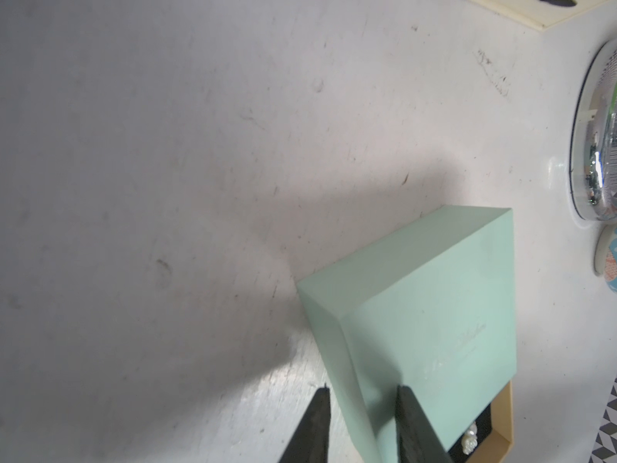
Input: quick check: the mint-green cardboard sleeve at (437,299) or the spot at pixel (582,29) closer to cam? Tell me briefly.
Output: That would be the mint-green cardboard sleeve at (437,299).
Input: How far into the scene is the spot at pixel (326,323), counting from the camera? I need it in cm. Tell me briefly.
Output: The spot at pixel (326,323) sits about 8.8 cm away.
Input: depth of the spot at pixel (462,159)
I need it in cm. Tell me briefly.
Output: 13.8 cm from the camera.
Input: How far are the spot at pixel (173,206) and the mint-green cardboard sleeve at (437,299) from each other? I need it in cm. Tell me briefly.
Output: My estimate is 9.5 cm.
